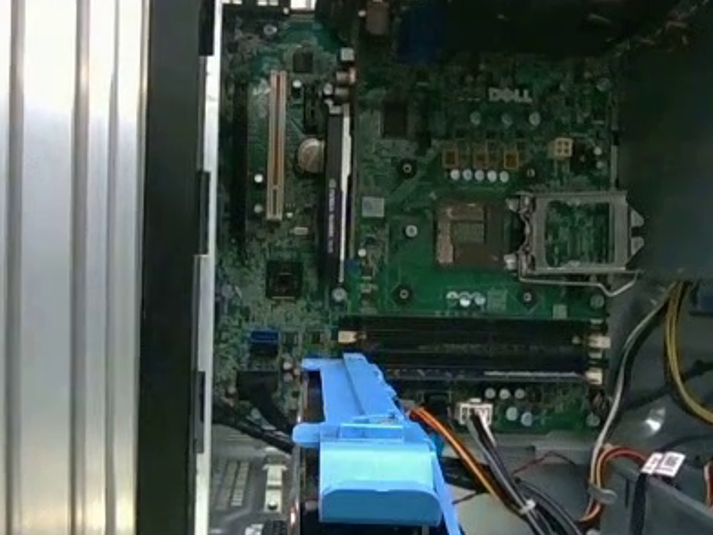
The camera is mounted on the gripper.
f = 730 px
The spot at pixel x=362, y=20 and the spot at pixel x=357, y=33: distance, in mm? 10 millimeters.
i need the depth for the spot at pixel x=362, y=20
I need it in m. 0.420 meters.
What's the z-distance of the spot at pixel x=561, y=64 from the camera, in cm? 44.5 centimeters.
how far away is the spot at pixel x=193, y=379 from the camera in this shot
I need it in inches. 10.6 inches.
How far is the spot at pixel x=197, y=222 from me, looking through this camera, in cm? 26.9 centimeters.
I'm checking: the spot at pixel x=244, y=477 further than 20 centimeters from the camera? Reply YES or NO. YES.
